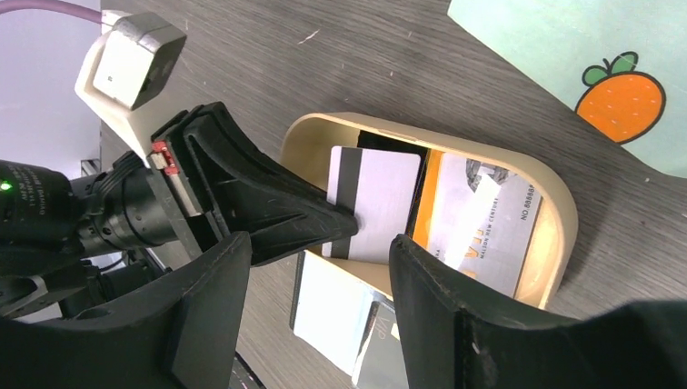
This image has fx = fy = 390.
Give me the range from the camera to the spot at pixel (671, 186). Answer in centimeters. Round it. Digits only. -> 18
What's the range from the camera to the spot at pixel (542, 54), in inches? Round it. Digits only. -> 8
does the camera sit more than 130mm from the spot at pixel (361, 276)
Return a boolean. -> true
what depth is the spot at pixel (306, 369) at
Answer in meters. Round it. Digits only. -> 0.39
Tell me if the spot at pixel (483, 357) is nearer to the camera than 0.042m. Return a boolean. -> false
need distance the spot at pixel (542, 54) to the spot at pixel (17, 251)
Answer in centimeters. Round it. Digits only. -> 29
